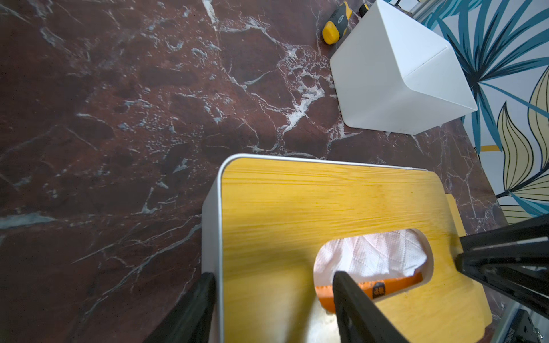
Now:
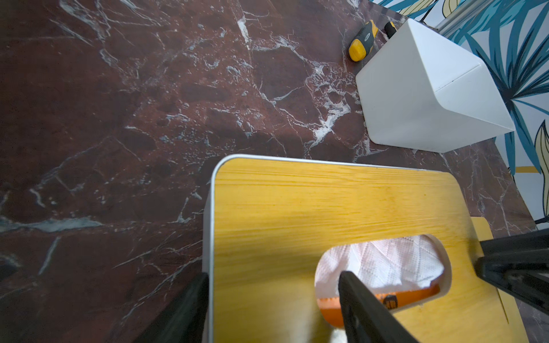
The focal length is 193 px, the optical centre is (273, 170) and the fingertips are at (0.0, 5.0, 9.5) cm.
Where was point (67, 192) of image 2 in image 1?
[10, 186]
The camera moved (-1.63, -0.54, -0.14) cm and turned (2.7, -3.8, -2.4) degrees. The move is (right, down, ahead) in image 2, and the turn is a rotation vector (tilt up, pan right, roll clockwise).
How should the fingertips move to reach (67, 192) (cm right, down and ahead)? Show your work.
In image 1: (10, 186)
Lens distortion: small
Without the rotation = (10, 186) rotated by (-2.7, 3.8, 2.4) degrees = (42, 184)
Disparity in x = 42 − 67 = -25 px
Pixels from centre = 42 − 273 = -231 px
Depth = (focal length × move right − pixels from centre × move ahead) ÷ disparity = (193 × (-1.63) − (-231) × (-0.14)) ÷ (-25) = (-314.59 − 32.34) ÷ (-25) = -346.93 ÷ (-25) = 13.9 cm
Right of the camera = (x − centre x) × depth ÷ focal length = (67 − 273) × 13.9 ÷ 193 = -14.8 cm
Down from the camera = (y − centre y) × depth ÷ focal length = (192 − 170) × 13.9 ÷ 193 = 1.6 cm
From the fingertips = (right, down, depth) − fingertips = (-14.8, 1.6, 13.9) − (0.0, 5.0, 9.5) = (-14.8, -3.4, 4.4) cm
Between the fingers? no
